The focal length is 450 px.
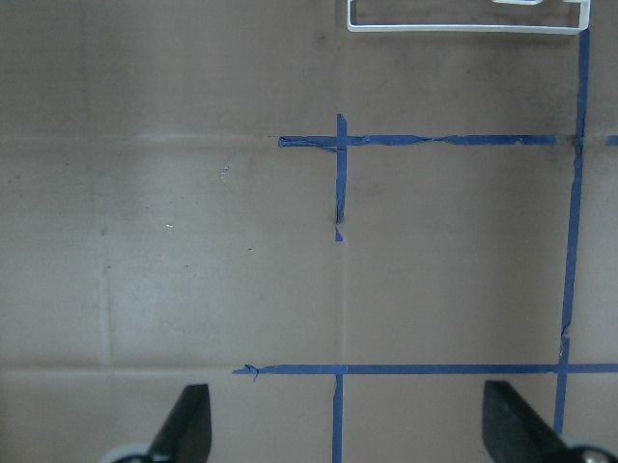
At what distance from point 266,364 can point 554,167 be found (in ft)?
1.183

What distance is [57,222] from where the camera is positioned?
0.460 meters

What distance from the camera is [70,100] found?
1.458ft

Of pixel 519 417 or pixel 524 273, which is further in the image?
pixel 524 273

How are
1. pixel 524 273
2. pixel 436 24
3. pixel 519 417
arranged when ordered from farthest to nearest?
pixel 524 273 > pixel 436 24 > pixel 519 417

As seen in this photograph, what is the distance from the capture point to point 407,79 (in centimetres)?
44.2

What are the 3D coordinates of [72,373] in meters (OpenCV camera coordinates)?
(-0.256, 0.153, 0.481)

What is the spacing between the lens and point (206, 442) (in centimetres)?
14.1

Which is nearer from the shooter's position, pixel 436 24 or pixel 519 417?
pixel 519 417

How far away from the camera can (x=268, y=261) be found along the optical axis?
0.466 meters

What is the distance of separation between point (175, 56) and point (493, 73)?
31.3 cm

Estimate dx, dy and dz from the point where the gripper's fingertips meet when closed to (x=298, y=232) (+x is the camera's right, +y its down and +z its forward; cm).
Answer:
(-2.4, -5.6, 30.2)

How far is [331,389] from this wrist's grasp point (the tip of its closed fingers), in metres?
0.342

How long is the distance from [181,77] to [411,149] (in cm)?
23.9

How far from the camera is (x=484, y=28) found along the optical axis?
1.423ft

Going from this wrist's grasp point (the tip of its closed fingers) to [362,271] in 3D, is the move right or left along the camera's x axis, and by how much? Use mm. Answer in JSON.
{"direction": "right", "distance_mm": 42}

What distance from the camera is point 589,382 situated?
18.94 inches

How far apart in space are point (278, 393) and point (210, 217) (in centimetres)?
20.2

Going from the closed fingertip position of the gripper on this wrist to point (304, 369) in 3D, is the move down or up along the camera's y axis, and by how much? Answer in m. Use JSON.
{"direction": "down", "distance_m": 0.090}

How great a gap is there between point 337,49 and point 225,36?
0.360 ft

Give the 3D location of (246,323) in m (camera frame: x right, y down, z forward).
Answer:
(-0.068, 0.097, 0.474)

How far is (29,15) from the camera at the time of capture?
1.424 feet

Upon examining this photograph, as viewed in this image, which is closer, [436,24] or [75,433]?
[436,24]

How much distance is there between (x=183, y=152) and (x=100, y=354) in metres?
0.233

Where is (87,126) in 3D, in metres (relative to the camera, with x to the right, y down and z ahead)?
(-0.223, -0.105, 0.448)

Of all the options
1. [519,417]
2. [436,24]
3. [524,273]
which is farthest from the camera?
[524,273]

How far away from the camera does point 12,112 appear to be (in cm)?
44.6
